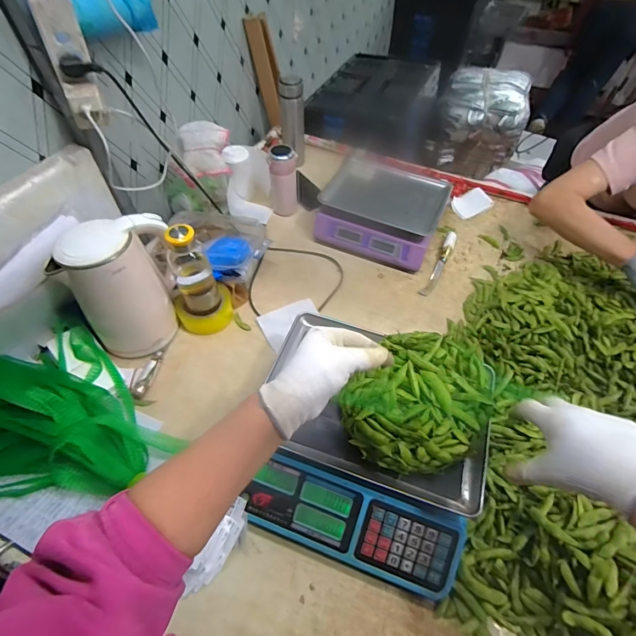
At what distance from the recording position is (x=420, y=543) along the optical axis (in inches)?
20.13

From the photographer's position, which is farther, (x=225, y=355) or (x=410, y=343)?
(x=225, y=355)

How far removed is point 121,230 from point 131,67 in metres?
0.399

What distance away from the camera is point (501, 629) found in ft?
1.688

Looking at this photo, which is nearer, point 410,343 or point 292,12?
point 410,343

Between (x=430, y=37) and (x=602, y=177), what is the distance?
1800 mm

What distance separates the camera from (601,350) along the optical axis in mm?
690

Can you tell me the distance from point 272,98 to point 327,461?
1086mm

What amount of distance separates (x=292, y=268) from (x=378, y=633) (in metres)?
0.684

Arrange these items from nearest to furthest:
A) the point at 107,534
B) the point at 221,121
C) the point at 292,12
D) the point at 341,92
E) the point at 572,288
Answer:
1. the point at 107,534
2. the point at 572,288
3. the point at 221,121
4. the point at 292,12
5. the point at 341,92

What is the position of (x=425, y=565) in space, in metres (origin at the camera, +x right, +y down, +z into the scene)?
(0.145, 0.332, 0.511)

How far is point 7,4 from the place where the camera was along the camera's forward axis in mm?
531

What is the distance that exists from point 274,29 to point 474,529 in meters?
1.399

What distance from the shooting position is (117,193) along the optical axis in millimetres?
800

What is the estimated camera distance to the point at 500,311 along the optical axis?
782 mm

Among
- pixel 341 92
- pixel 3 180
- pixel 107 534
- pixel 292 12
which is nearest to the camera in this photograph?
pixel 107 534

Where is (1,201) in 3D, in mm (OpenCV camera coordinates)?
(-496, -183, 598)

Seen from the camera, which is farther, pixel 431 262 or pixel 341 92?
pixel 341 92

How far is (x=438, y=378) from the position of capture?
20.34 inches

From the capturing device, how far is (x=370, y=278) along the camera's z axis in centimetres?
86.9

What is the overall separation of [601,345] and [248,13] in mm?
1175

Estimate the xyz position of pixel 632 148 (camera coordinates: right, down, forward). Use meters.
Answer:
(0.629, -0.339, 0.761)

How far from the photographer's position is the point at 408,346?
1.755ft
